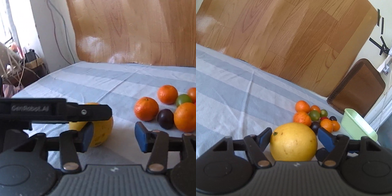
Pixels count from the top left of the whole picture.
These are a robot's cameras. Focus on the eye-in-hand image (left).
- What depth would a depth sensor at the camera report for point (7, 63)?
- 26.5 in
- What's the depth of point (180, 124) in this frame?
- 6.7 in
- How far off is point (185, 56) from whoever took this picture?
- 14.8 in
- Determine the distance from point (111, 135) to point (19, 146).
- 6.4 in
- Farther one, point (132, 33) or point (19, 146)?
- Point (132, 33)
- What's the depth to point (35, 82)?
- 22.3 in
